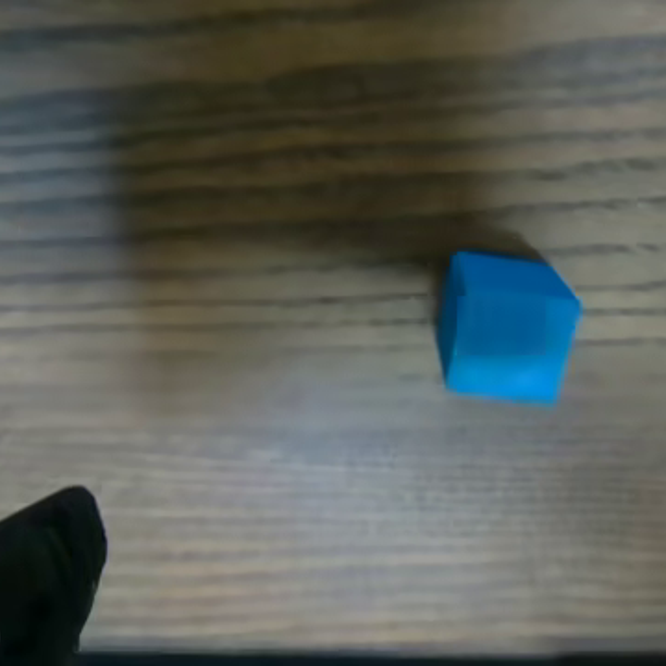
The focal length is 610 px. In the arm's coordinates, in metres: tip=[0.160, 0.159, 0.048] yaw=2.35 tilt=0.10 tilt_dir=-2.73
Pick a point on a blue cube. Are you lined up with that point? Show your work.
Blue cube: at (505, 328)
Where the gripper would land: (390, 357)
Gap right in the image ≈ 0.024 m
Gap up in the image ≈ 0.019 m
Image right, in the arm's axes = (cos(yaw), sin(yaw)) = (cos(2.35), sin(2.35)) = (-0.703, 0.711)
Image up, in the arm's axes = (-sin(yaw), cos(yaw)) = (-0.711, -0.703)
Move = gap right · image right + gap up · image up = 0.024 · (-0.703, 0.711) + 0.019 · (-0.711, -0.703) = (-0.030, 0.004) m
New position = tip + move = (0.160, 0.159) + (-0.030, 0.004) = (0.130, 0.163) m
Length of the move = √((-0.030)² + 0.004²) = 0.030 m
Lined up (within 0.02 m)? 0.030 ≥ 0.02, so no
